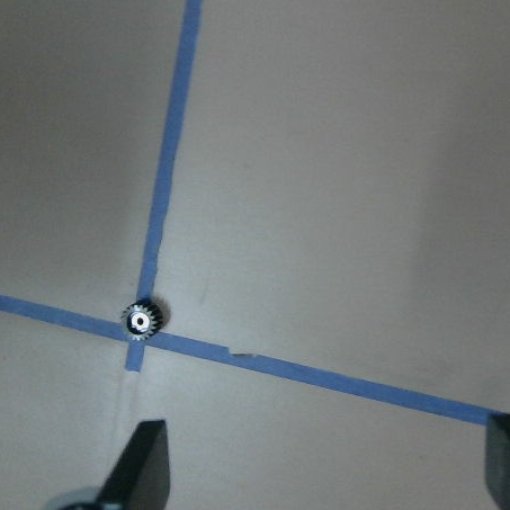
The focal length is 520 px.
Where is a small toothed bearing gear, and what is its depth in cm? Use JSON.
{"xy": [141, 315], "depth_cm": 30.1}
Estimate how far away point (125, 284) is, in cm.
30.5
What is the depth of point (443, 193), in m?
0.271
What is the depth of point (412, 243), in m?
0.277
